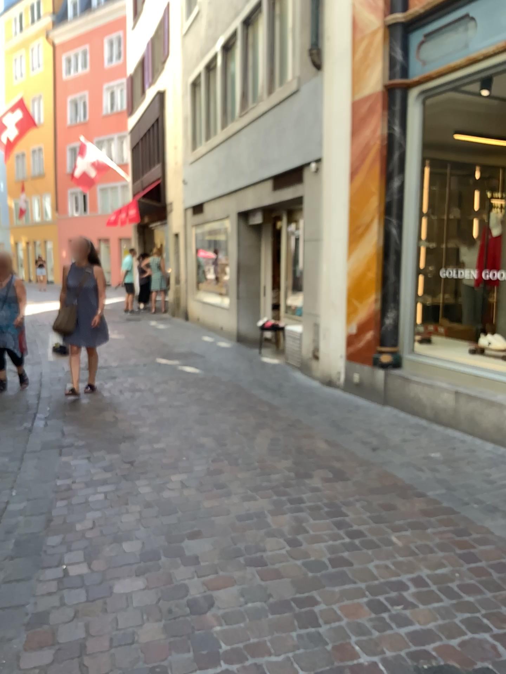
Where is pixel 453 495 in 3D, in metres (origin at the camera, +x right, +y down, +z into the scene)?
(1.20, 0.97, 3.41)

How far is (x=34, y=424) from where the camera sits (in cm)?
486

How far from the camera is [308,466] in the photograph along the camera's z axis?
12.7 feet

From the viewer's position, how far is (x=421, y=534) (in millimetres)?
2896

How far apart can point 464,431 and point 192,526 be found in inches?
105

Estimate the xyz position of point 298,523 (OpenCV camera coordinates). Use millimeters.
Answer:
(230, 994, 2975)

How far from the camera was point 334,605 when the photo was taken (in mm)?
2268

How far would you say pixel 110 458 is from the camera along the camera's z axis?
3971 millimetres

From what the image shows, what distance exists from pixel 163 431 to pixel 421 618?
279cm

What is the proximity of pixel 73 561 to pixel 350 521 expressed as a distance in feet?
4.62

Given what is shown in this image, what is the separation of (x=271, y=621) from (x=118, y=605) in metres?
0.62

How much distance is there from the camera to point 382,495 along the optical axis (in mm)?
3393

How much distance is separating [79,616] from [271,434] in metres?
2.50

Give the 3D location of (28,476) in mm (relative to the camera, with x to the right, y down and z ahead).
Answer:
(-1468, 924, 3693)

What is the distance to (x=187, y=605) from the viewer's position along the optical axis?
7.45ft

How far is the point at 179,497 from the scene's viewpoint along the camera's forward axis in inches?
130

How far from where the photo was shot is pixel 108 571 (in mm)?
2533
